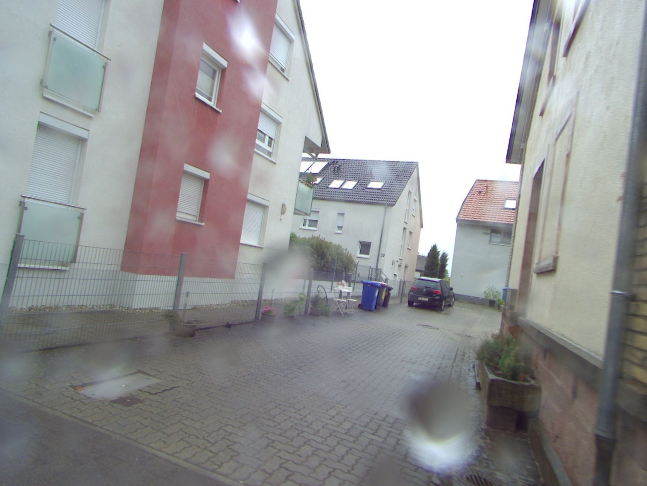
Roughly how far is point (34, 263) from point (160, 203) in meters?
2.51

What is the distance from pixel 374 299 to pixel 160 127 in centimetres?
921

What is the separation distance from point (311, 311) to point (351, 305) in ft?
12.5

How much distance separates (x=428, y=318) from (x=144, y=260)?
1125cm

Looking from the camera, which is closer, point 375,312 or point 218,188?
point 218,188

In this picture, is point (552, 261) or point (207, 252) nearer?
point (552, 261)

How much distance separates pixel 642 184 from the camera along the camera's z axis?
6.98ft

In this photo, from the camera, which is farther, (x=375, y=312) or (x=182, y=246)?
(x=375, y=312)

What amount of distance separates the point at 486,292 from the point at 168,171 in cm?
2387

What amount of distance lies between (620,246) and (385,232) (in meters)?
24.2

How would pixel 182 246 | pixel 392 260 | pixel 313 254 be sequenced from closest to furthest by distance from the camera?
pixel 182 246, pixel 313 254, pixel 392 260

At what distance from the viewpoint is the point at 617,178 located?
289 cm

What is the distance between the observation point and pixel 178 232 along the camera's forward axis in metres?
9.48

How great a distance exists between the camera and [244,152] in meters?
11.4

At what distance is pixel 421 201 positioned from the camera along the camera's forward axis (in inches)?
1327

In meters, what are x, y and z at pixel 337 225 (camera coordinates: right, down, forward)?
(1.01, -1.16, 28.41)

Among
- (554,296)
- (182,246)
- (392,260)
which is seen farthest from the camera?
(392,260)

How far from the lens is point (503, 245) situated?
91.3 feet

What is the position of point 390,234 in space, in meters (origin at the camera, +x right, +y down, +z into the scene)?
(4.62, -0.57, 27.07)

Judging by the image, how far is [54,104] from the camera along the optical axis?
7.31m

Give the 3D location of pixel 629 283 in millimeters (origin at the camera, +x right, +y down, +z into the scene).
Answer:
(1667, 210, 2090)

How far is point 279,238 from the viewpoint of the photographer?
1443 cm

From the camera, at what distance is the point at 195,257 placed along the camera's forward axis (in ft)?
33.0
